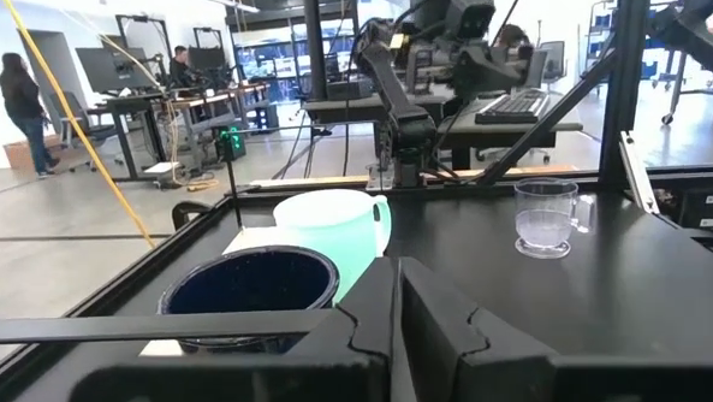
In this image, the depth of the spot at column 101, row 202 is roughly 3554 millimetres.
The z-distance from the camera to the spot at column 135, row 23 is 4083 millimetres.
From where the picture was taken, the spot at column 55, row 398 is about 345 millimetres away.
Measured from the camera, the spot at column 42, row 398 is 346 millimetres away.
